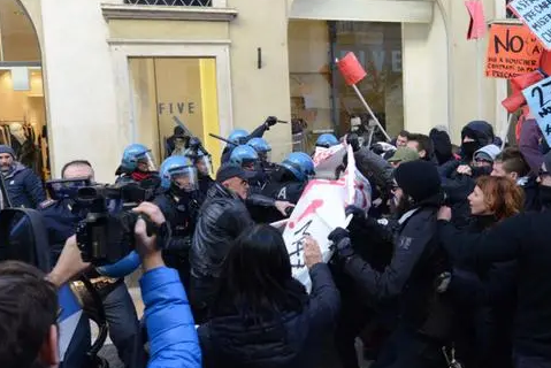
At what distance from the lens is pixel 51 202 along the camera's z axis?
4.70 metres

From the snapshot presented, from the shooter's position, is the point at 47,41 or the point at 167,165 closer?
the point at 167,165

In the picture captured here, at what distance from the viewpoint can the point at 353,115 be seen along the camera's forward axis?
12.7 meters

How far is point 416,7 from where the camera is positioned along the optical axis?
449 inches

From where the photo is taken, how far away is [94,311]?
11.7 feet

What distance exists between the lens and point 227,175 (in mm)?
4295

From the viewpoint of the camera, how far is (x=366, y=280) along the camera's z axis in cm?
292

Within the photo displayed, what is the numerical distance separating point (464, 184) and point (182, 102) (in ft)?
21.7

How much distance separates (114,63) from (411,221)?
739cm

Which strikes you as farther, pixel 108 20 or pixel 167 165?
pixel 108 20

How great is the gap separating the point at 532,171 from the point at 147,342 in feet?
11.2

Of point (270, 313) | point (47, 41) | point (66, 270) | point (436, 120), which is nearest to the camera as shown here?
point (66, 270)

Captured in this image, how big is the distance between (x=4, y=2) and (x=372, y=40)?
7.27 metres

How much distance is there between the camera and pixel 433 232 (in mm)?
2828

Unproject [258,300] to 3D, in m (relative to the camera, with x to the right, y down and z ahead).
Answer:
(-0.06, 0.46, 2.25)

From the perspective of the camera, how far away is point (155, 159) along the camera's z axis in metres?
10.2

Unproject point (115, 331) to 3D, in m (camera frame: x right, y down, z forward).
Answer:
(-1.07, 0.99, 3.93)

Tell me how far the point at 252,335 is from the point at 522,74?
6003 mm

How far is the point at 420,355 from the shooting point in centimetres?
301

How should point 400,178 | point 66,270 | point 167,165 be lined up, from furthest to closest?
point 167,165 > point 400,178 > point 66,270

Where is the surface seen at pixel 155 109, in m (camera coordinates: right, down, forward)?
(-2.07, -1.32, 9.85)

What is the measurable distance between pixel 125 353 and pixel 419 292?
2176mm

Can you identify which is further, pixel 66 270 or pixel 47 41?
pixel 47 41
